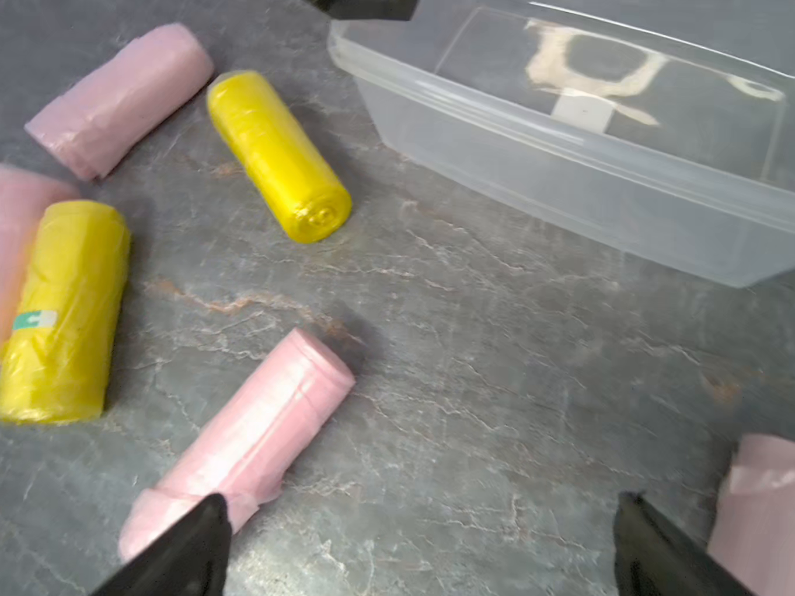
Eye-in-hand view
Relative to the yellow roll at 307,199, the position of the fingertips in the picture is lower.
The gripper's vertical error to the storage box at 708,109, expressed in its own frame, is 7.5 cm up.
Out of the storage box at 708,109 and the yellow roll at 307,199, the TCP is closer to the yellow roll.
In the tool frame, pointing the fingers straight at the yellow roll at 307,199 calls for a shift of 7.2 cm to the left and 2.8 cm up.
